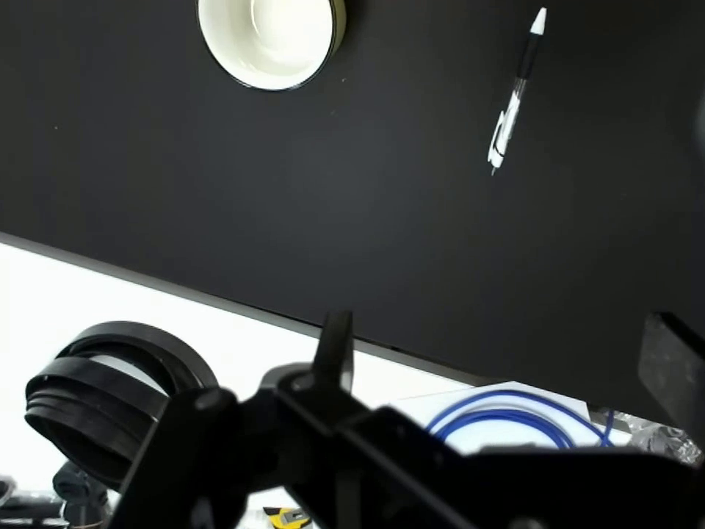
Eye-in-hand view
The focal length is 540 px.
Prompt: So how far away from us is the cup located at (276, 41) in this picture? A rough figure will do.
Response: Close to 0.40 m.

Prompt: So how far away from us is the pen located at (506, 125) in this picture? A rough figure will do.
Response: Close to 0.46 m.

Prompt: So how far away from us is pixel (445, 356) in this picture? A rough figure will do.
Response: Close to 0.60 m.

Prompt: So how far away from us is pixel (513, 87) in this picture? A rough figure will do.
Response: Close to 0.45 m.

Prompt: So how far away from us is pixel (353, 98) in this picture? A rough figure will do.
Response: Close to 0.47 m.

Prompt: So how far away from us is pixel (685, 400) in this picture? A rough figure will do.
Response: Close to 0.13 m.

